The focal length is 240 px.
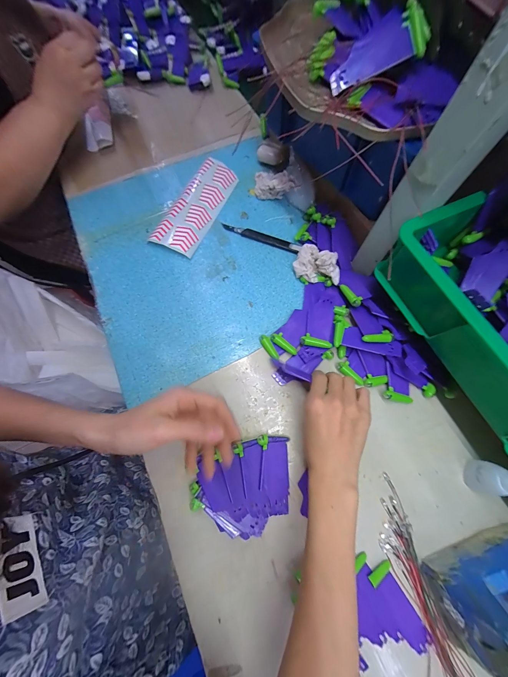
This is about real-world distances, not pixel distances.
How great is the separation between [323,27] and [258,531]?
0.64 metres

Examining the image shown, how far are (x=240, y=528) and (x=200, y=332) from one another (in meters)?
0.26

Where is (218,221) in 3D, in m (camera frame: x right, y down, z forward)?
(-0.065, -0.217, 0.450)

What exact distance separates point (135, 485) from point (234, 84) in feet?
2.85

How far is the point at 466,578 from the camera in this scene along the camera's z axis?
24.5 cm

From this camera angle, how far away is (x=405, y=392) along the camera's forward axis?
1.125ft

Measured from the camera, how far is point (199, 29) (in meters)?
0.66

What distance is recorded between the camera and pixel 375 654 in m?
0.25

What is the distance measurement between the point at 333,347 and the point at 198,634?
367 millimetres

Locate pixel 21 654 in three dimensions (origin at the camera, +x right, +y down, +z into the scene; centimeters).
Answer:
(-13.7, 18.6, 14.3)

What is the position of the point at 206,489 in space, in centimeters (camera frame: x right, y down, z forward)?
(-5.8, 18.6, 29.9)

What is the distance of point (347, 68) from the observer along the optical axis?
0.905ft

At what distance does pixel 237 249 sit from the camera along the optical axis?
0.43 meters

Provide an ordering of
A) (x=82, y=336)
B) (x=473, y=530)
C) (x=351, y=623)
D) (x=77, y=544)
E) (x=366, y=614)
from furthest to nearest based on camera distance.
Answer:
(x=82, y=336)
(x=473, y=530)
(x=366, y=614)
(x=77, y=544)
(x=351, y=623)

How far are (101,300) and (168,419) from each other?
274 mm

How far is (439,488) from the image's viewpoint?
1.016 ft

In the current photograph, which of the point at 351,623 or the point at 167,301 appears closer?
the point at 351,623

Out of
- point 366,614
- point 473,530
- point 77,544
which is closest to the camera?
point 77,544

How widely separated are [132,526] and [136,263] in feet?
1.27

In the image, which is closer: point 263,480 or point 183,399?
point 183,399

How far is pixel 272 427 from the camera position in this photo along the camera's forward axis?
1.104 feet

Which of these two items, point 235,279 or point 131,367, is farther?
point 235,279

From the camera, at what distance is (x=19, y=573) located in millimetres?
171
